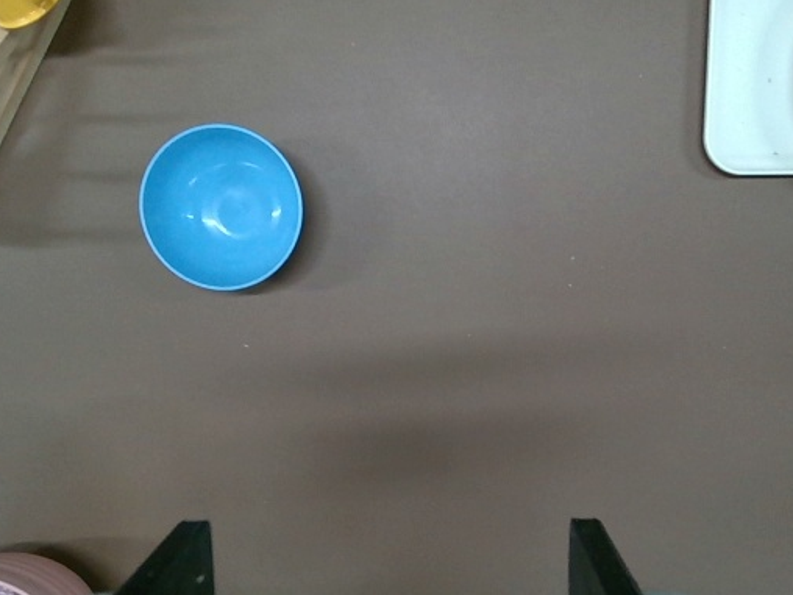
Q1. Calculate the gripper-frame translation, excluding approach, that aligns the gripper with the blue bowl at (219, 202).
A1. Left by 0.178 m / up by 0.119 m

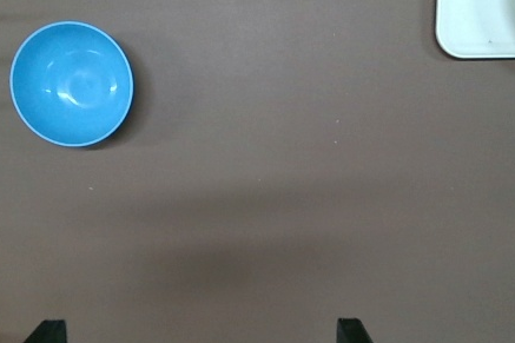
Q2. Calculate the gripper-frame translation, excluding approach, that aligns the gripper with the blue bowl at (72, 83).
A2. Left by 0.178 m / up by 0.115 m

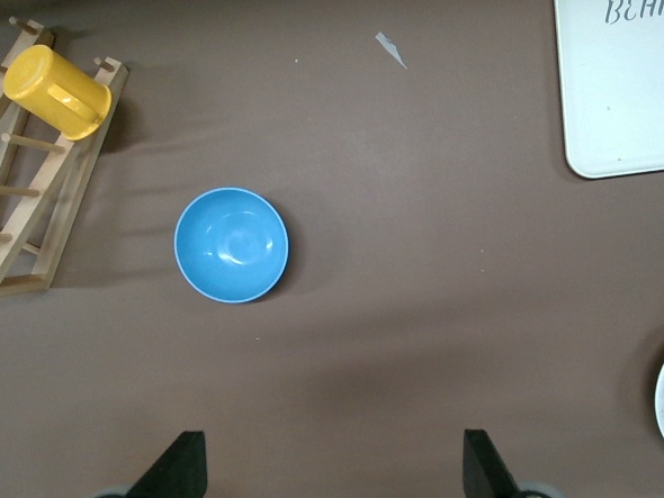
Q3. Calculate the gripper-frame translation, excluding approach, that aligns the gripper with the blue bowl at (231, 236).
A3. Left by 0.157 m / up by 0.076 m

